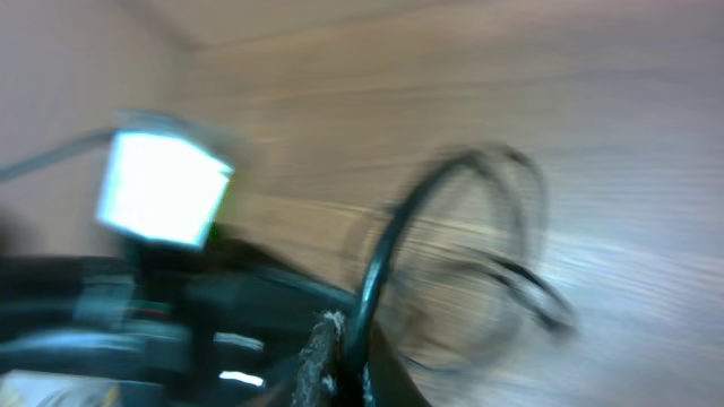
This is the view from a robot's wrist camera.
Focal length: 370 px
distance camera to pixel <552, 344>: 15.5 in
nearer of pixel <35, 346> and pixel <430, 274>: pixel <35, 346>
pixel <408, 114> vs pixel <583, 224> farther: pixel <408, 114>
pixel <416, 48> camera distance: 24.2 in
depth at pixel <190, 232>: 6.3 in
